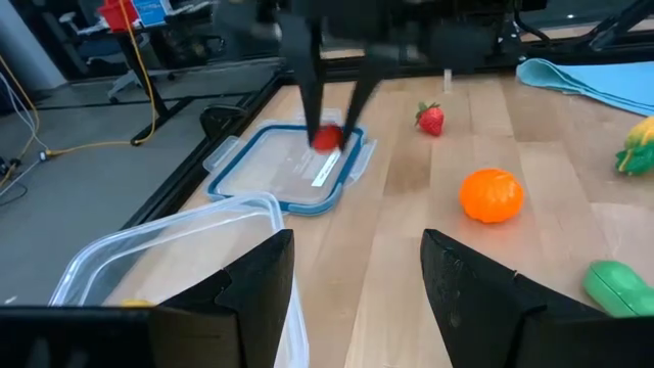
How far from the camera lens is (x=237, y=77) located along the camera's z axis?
332.7 cm

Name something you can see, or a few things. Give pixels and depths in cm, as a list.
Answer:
- berry (325, 138): 25.7 cm
- blue-rimmed lid (287, 169): 41.3 cm

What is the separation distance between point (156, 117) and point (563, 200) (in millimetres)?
3058

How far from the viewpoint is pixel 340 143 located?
260mm

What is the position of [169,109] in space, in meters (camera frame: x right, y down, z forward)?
(-1.461, -0.701, 2.987)

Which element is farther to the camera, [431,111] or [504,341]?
[431,111]

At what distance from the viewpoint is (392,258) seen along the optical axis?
28.9cm

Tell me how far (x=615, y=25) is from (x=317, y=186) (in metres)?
0.475

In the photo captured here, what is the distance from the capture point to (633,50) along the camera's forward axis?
0.461 m

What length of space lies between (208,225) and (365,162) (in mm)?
196

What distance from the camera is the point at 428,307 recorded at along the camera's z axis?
0.249 metres

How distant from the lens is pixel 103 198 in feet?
6.773

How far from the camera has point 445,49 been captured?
0.211m

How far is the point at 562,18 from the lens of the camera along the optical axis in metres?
0.660

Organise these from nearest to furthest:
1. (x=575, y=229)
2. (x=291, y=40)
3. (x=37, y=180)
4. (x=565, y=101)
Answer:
(x=291, y=40) → (x=575, y=229) → (x=565, y=101) → (x=37, y=180)

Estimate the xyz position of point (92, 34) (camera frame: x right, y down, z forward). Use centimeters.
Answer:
(-157.0, -101.1, 216.1)

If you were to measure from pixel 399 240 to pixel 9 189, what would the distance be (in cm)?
314.9

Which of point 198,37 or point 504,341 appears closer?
point 504,341
